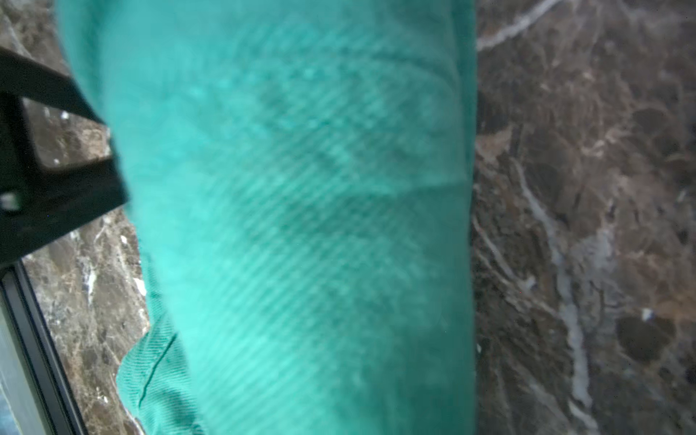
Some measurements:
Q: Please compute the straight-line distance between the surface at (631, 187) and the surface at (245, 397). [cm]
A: Looks like 14.1cm.
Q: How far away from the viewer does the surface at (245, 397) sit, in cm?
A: Its depth is about 6.4cm.
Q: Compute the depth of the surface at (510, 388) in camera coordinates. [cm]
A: Roughly 10.1cm from the viewpoint.
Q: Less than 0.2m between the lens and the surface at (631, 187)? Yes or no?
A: Yes.
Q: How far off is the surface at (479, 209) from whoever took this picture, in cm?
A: Depth: 10.4cm.
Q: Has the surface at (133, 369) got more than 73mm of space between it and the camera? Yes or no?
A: Yes.
